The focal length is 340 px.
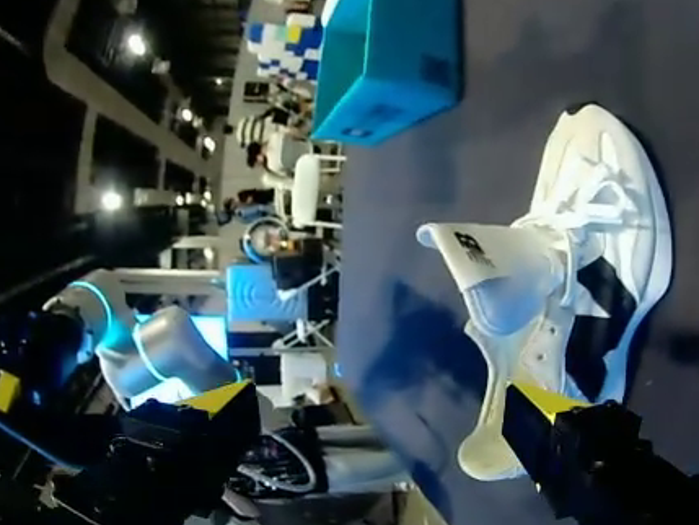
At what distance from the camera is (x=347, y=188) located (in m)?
0.95

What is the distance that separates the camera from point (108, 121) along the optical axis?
4911mm

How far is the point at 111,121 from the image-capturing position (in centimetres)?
498.5

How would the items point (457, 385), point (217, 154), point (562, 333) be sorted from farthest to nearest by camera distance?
1. point (217, 154)
2. point (457, 385)
3. point (562, 333)

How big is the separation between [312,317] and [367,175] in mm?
2828

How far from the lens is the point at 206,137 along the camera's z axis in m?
6.43

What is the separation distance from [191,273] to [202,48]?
4648 millimetres

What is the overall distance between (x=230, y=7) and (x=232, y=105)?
223.4cm

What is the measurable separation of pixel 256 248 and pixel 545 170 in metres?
3.19

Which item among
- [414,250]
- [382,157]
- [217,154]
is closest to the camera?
[414,250]

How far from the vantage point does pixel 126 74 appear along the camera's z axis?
16.858ft

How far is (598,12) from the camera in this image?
0.606ft

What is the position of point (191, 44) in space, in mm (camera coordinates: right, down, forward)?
(-3432, -4500, 5578)

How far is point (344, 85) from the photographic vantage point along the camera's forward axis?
691 mm

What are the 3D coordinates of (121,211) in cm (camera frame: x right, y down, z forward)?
(-443.5, -97.2, 551.9)

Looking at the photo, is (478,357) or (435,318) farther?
(435,318)

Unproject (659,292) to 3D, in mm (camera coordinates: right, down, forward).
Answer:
(209, 21, 162)

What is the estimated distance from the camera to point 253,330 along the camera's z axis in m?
4.36

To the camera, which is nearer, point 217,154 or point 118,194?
point 118,194

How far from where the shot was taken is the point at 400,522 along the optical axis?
229.8cm

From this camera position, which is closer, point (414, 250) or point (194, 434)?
point (194, 434)

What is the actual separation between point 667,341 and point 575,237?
116 mm

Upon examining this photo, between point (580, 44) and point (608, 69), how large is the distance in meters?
0.04
